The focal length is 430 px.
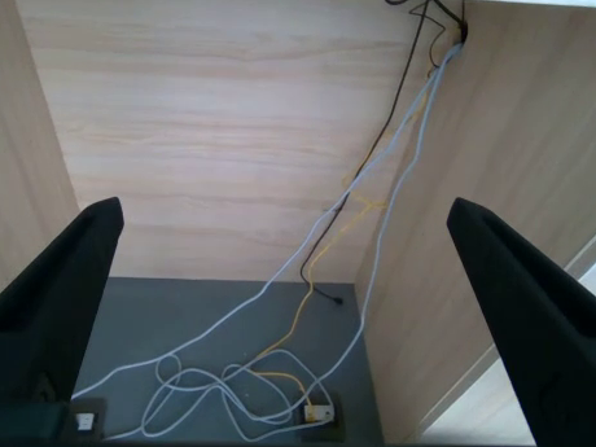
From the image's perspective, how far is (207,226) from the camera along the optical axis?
108.1 cm

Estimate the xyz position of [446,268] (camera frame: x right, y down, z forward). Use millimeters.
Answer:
(252, 79, 785)

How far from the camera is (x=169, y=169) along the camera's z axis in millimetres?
950

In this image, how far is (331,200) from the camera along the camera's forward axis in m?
1.051

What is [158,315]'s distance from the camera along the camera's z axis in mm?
1129

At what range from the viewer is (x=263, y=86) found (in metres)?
0.838

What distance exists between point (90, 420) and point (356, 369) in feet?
2.101

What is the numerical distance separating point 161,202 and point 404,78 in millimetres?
589

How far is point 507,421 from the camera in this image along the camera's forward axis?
2.656 ft

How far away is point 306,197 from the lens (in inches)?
41.00

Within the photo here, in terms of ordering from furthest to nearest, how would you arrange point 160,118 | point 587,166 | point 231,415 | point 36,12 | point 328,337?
point 328,337 → point 231,415 → point 160,118 → point 36,12 → point 587,166

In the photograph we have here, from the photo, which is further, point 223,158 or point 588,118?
point 223,158

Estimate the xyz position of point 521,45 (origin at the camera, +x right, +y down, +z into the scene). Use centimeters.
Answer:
(29.8, -23.8, 63.0)

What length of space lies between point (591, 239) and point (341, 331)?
2.471 ft

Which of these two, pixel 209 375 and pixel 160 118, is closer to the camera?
pixel 160 118

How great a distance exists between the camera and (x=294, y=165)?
0.972m

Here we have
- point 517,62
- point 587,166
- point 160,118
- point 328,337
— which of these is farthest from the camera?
point 328,337

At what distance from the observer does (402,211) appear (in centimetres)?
97.7

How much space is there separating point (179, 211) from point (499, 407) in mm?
753

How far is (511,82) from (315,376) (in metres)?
0.765

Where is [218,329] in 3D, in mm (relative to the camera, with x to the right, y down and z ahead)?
(-208, 278, 1128)

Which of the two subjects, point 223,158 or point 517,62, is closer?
point 517,62

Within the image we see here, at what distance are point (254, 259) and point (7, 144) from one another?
0.656 m
